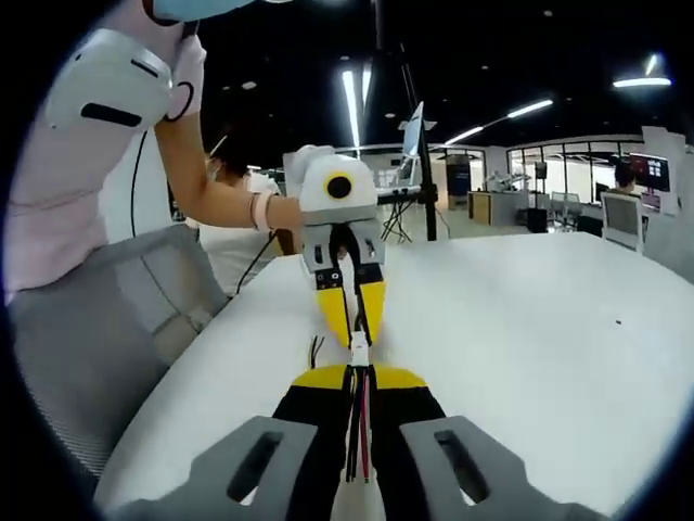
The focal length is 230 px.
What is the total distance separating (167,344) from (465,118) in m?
5.674

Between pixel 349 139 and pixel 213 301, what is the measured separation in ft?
18.747

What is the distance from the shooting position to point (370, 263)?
0.643ft

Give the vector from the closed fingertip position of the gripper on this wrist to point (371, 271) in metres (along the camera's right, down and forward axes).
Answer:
(0.003, -0.050, 0.062)

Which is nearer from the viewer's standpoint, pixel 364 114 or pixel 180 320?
pixel 180 320

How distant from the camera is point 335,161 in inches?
7.66

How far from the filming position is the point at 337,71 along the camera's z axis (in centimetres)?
222.4

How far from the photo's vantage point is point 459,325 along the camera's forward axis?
0.245 metres

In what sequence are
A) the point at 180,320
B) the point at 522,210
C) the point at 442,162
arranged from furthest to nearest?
the point at 442,162 > the point at 522,210 > the point at 180,320

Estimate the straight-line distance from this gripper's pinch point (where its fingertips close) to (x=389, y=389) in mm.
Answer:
44

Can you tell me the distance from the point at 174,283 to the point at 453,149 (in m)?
6.306

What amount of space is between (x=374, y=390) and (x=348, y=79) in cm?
345.3

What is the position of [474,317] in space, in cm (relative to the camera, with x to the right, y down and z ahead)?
(15.1, 6.6, 25.5)

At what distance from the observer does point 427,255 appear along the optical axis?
510mm

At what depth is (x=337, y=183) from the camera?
0.647ft

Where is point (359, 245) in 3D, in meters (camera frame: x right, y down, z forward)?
(0.005, -0.018, 0.209)

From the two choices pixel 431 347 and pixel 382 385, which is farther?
pixel 431 347

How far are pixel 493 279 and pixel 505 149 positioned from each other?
22.475 feet

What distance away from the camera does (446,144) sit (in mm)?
5007

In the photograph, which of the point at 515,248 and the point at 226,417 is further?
the point at 515,248

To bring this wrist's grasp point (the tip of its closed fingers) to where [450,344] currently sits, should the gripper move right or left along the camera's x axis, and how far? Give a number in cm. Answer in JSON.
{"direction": "right", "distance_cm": 9.0}

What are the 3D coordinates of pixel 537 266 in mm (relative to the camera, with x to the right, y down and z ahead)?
(381, 3, 365)

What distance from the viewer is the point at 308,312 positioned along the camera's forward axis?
31.8cm

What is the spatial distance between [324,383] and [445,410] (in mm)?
115

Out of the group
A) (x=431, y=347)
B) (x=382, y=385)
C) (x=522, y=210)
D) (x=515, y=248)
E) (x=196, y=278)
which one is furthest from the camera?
(x=522, y=210)

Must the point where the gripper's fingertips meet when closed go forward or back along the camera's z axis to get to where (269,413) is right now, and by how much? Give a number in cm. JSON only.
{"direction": "forward", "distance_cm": 2.4}

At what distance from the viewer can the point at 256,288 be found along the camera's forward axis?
420 millimetres
